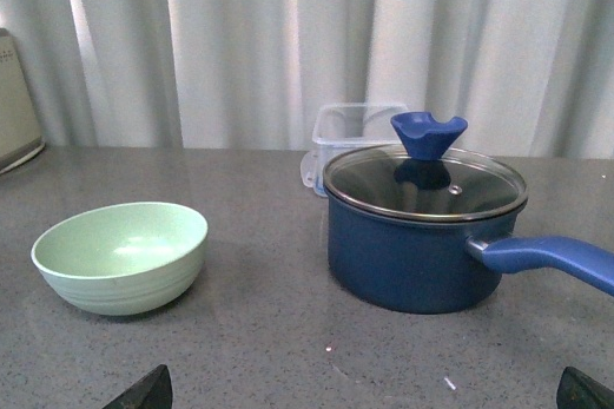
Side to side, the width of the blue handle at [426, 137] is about 5 cm.
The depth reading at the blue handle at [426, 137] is 37 cm.
